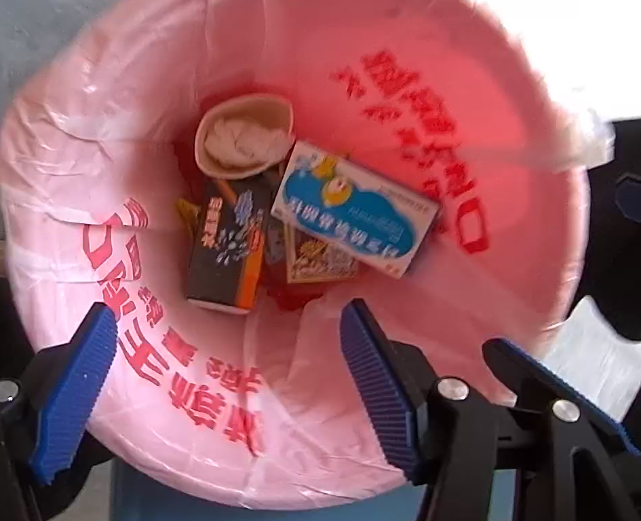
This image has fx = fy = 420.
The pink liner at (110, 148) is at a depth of 0.172m.
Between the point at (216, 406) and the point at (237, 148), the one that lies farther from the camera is the point at (237, 148).
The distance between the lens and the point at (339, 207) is 0.291m.
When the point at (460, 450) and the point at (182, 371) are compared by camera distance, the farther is the point at (182, 371).
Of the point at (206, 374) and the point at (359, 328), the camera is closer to the point at (359, 328).
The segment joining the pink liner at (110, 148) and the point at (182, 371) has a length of 0.131m.
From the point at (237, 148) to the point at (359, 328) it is 0.232m.
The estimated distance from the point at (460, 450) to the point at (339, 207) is 0.234m.
